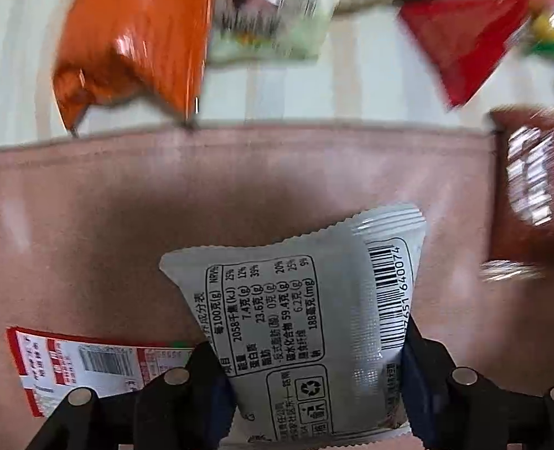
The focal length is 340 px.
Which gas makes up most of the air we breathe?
Nitrogen

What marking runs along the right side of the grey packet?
There is a barcode of black stripes with numbers beside it.

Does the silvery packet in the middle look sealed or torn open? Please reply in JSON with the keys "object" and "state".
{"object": "silvery packet", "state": "sealed"}

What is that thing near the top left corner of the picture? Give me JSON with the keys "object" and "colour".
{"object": "shiny wrapped packet", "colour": "orange"}

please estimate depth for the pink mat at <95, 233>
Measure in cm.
14.3

